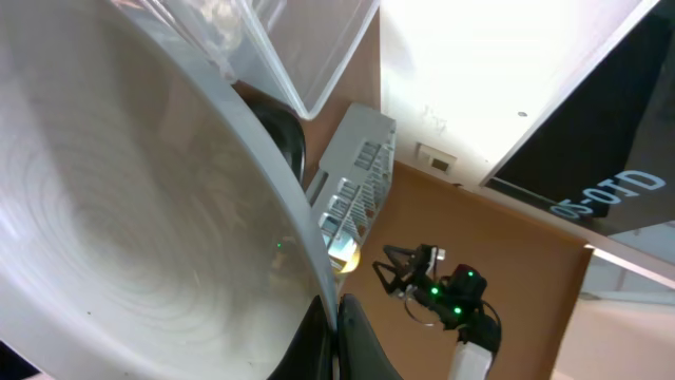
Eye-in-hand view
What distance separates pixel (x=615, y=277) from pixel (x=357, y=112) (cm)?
155.4
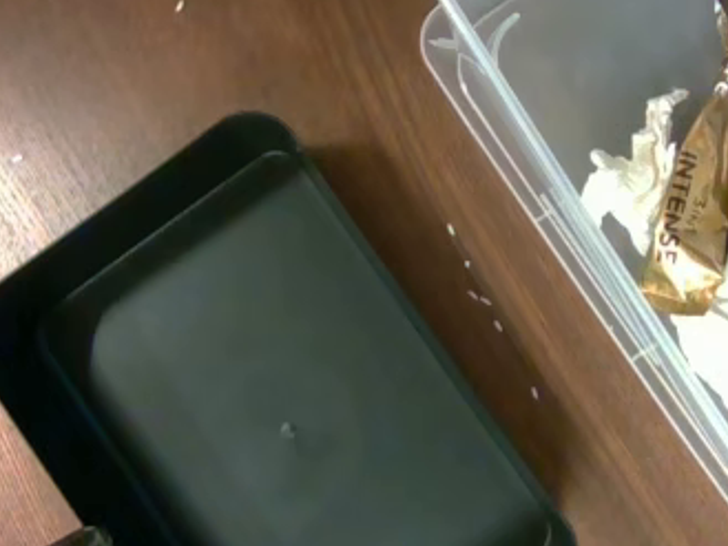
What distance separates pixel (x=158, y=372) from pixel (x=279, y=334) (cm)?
6.7
